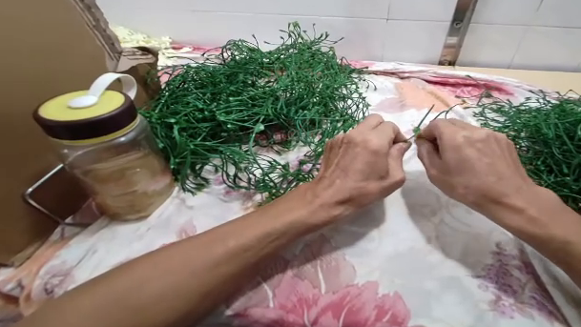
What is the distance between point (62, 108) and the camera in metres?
0.276

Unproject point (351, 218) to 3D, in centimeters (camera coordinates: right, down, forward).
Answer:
(7.1, 7.6, 36.5)

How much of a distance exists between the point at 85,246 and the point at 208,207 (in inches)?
4.58

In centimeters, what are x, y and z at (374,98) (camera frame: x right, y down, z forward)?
(15.0, -15.0, 52.0)

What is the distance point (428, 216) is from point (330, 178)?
140 millimetres

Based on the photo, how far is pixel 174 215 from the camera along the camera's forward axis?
406mm

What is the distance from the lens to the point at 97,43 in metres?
0.371

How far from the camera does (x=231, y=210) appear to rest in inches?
15.70

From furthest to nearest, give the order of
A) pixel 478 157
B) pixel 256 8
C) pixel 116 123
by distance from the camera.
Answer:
pixel 256 8 → pixel 116 123 → pixel 478 157

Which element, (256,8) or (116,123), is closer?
(116,123)

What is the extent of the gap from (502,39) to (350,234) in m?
0.610

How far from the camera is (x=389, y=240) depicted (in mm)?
344

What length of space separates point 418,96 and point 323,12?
31.9 cm

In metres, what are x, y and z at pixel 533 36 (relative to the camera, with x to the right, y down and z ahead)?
(0.511, -0.339, 0.508)

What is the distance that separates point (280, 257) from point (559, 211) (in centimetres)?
25.8

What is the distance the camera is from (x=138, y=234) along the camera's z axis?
15.36 inches

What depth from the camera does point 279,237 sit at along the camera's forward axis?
0.956ft

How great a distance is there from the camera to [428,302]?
11.85 inches

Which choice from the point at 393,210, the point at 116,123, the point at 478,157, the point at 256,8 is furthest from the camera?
the point at 256,8

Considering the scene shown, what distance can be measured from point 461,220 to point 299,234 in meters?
0.184

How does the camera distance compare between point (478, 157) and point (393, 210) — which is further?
point (393, 210)

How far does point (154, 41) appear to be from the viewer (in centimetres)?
73.2

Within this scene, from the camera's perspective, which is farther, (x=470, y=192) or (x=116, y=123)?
(x=116, y=123)
